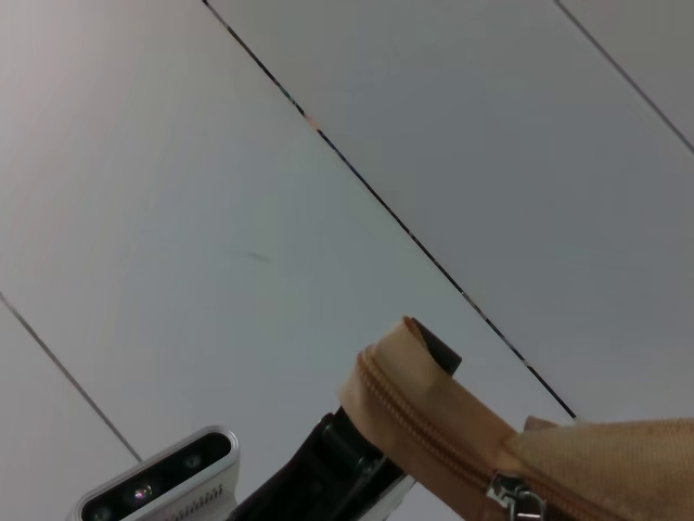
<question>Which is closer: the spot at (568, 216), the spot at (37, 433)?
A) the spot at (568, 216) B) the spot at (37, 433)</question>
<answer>A</answer>
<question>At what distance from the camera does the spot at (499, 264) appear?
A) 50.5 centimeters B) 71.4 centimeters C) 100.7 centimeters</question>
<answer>B</answer>
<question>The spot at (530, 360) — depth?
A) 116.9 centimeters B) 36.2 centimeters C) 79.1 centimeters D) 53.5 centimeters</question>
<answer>C</answer>
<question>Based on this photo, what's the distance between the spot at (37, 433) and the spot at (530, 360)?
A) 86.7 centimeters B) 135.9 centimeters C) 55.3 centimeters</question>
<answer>C</answer>
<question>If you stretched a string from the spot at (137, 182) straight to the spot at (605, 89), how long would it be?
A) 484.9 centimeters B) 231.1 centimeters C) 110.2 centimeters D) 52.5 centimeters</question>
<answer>D</answer>
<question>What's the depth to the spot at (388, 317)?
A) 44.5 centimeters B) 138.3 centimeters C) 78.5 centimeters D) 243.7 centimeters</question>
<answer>C</answer>
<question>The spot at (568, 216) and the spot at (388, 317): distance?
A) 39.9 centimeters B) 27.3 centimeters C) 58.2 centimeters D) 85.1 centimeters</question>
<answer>B</answer>
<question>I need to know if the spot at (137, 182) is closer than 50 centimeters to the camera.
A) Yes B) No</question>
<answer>B</answer>
